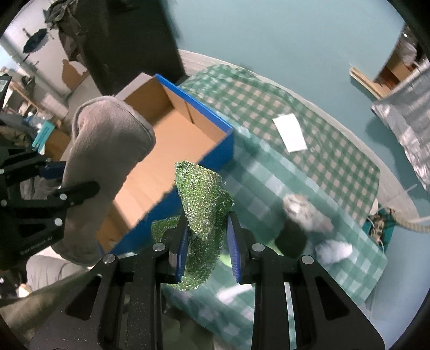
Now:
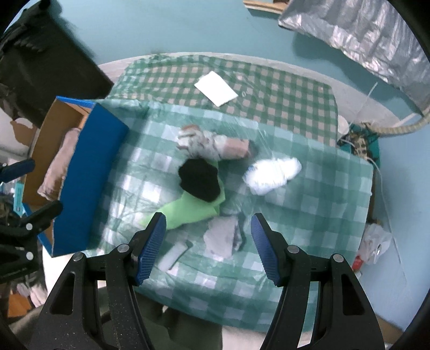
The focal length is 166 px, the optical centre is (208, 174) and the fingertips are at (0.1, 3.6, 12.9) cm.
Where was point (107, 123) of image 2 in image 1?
[226, 148]
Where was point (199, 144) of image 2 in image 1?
[304, 214]
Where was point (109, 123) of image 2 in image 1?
[227, 148]
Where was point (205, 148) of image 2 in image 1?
[308, 219]
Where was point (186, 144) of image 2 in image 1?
[295, 211]
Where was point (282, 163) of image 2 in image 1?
[343, 246]
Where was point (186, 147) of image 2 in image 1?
[294, 213]
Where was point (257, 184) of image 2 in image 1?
[326, 257]
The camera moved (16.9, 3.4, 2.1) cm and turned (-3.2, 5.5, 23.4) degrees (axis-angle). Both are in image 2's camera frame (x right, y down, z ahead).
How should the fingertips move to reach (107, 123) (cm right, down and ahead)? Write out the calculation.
Match in image 1: (226, 148)
Lens distortion: too large to triangulate
Estimated depth ~ 25.8 cm
Right of the camera ~ -18.8 cm
Down from the camera ~ -9.4 cm
Offset = (right, down, depth) - fingertips = (-18.8, -9.4, 25.8) - (0.1, 3.6, 12.9) = (-18.9, -13.0, 12.9) cm
Between the fingers? no
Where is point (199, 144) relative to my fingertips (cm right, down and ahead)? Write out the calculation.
Match in image 1: (304, 214)
Lens distortion: too large to triangulate
Estimated depth ~ 24.5 cm
Right of the camera = (x - centre x) * depth / focal length = (199 - 208) * 24.5 / 166 = -1.3 cm
Down from the camera = (y - centre y) * depth / focal length = (144 - 174) * 24.5 / 166 = -4.4 cm
Offset = (right, down, depth) - fingertips = (-1.3, -4.4, 24.5) - (0.1, 3.6, 12.9) = (-1.4, -8.0, 11.6) cm
Between the fingers? no
